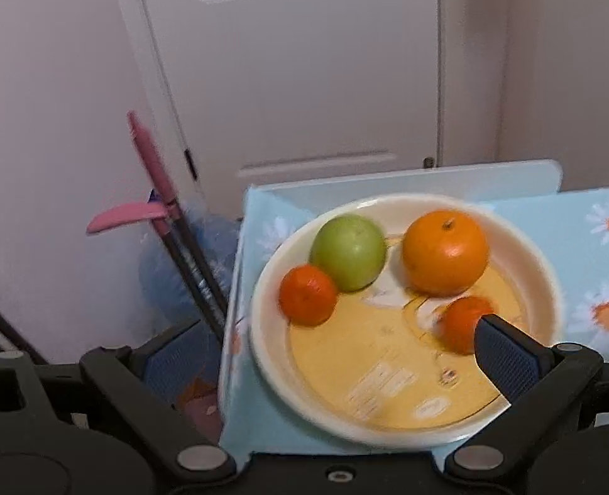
**Assess if pixel (342, 403) is at a larger distance from the camera than pixel (545, 99). Write 1 for yes and 0 for no.**
0

**Assess if pixel (568, 334) is at a larger distance from the camera than pixel (263, 242). Write 1 for yes and 0 for no.**
0

**Assess if pixel (185, 105) is at a larger distance from the camera than pixel (370, 248). Write 1 for yes and 0 for no.**
1

**How far from the camera would you say pixel (26, 347) is? A rough figure will do.**
Around 42 cm

**What's the spatial distance between pixel (568, 334) and pixel (545, 99)? A rough figure will do.**
Around 87 cm

**Distance between pixel (263, 242) and pixel (370, 248) please
A rough figure will do.**
Around 8 cm

